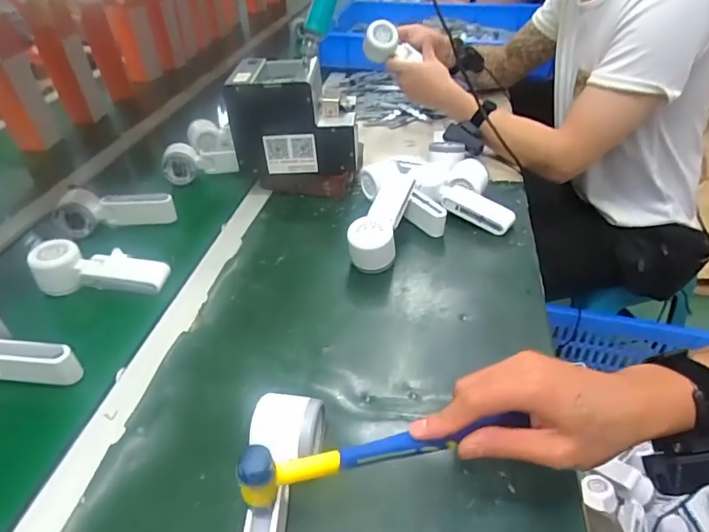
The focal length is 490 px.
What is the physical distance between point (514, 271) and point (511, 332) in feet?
0.288

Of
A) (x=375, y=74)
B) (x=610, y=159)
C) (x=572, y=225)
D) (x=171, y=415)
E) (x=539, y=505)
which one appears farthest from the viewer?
(x=375, y=74)

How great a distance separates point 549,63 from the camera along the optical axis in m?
1.041

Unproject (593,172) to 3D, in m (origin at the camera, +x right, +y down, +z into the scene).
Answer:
(0.425, -0.166, 0.864)

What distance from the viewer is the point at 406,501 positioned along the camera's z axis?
1.300ft

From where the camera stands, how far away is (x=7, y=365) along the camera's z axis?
0.475m

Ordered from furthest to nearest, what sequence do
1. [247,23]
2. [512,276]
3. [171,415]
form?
[247,23] → [512,276] → [171,415]

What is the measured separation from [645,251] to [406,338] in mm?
602

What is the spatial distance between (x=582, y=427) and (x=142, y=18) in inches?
48.53

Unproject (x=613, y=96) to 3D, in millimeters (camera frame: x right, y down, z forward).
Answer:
(392, -256, 735)

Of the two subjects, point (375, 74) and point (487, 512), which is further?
point (375, 74)

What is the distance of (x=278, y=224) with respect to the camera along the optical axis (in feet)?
2.293

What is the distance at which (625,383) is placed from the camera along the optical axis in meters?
0.347

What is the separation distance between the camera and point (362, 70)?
117.0cm

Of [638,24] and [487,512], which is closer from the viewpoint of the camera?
[487,512]

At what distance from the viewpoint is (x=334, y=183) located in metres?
0.737

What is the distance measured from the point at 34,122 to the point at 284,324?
0.718 m

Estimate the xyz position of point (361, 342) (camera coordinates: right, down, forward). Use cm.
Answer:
(0.8, 8.2, 52.3)

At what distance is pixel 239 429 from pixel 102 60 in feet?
3.654

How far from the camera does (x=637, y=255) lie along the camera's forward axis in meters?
0.889

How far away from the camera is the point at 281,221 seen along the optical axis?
705mm

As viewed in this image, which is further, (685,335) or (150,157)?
(150,157)

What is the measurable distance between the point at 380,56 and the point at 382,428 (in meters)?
0.655
